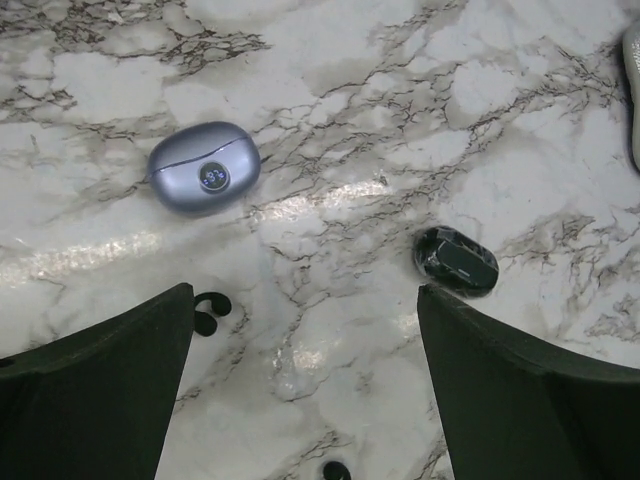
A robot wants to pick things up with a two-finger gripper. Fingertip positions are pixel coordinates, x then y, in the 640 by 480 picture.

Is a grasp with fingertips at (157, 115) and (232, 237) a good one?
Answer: Yes

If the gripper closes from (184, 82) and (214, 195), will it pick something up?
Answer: No

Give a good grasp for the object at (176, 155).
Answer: [[176, 119], [233, 225]]

